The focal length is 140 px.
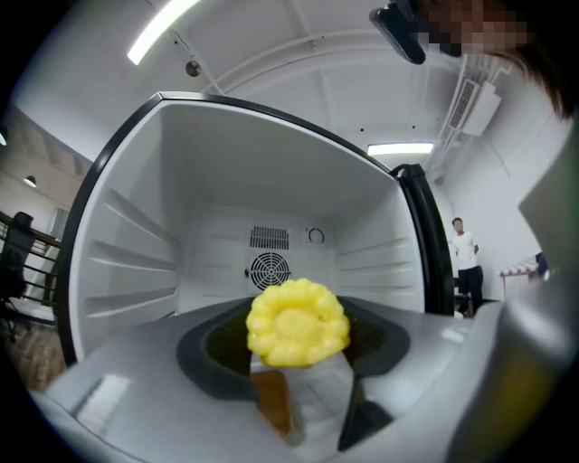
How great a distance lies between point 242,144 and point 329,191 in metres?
0.173

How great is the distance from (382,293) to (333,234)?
0.199m

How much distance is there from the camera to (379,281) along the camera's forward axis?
0.228m

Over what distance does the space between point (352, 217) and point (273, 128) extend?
26.0cm

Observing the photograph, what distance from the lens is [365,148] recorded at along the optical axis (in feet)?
8.057

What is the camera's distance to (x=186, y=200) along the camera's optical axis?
207 millimetres

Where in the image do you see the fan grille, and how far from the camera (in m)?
[269, 269], 0.281 m

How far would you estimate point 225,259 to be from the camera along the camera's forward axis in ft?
0.851

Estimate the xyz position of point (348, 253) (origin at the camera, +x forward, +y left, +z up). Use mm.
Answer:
(317, -138, -57)

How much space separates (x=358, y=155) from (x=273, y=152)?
12.4 centimetres

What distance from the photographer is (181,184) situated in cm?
17.5

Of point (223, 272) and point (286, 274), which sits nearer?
point (223, 272)

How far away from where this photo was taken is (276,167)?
0.193m

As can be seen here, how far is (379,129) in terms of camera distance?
78.81 inches

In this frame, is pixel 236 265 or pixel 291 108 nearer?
pixel 236 265

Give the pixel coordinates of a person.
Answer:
(463, 261)

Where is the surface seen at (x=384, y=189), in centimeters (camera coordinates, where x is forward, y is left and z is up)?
(22.9, -17.7, 8.0)

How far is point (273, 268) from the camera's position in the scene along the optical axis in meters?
0.287

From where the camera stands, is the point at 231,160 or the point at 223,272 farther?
the point at 223,272
